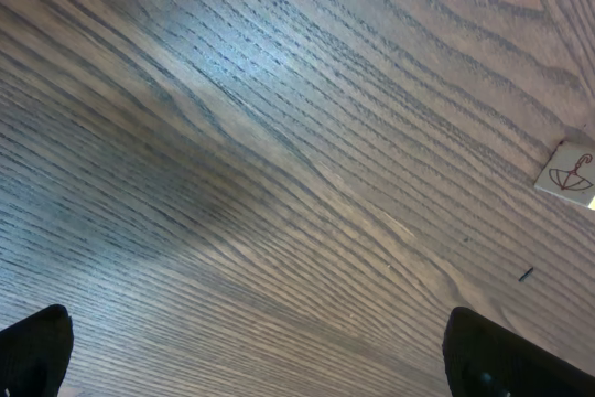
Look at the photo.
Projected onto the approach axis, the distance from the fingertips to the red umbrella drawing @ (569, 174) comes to 116 millimetres.
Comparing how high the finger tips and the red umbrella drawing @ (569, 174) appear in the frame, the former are lower.
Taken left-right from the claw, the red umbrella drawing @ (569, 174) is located 180 millimetres to the right.
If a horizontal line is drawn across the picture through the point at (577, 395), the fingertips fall above it.
